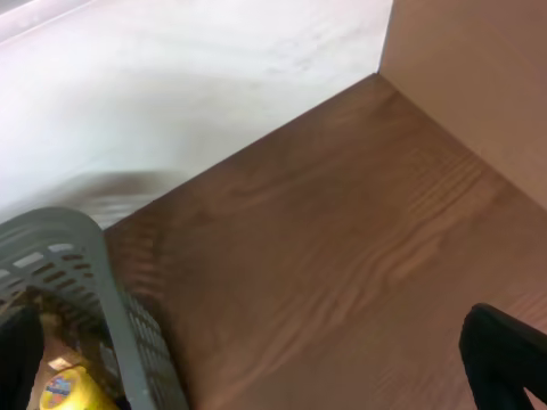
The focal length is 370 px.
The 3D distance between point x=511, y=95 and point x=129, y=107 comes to 543 millimeters.
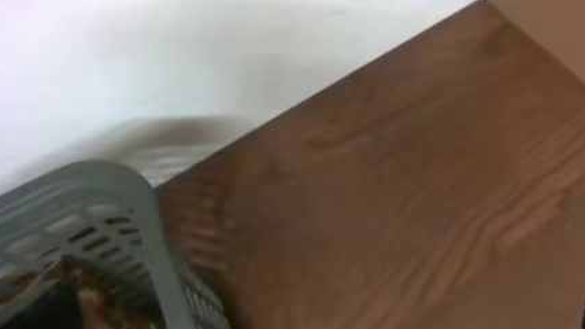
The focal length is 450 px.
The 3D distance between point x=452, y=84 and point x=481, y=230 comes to 236 millimeters.
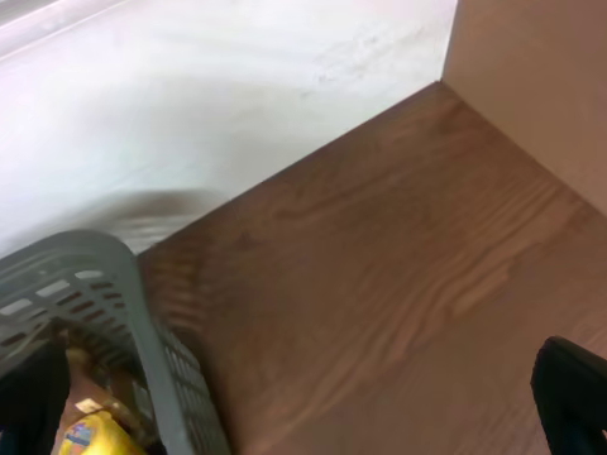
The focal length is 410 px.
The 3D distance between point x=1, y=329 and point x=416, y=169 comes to 581 millimeters.
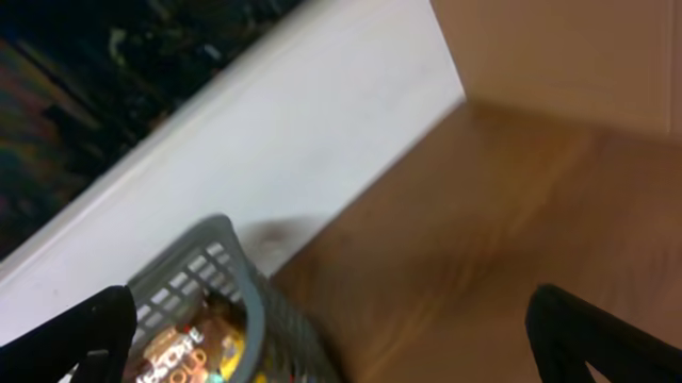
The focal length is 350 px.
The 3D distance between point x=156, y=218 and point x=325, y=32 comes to 475 millimeters.
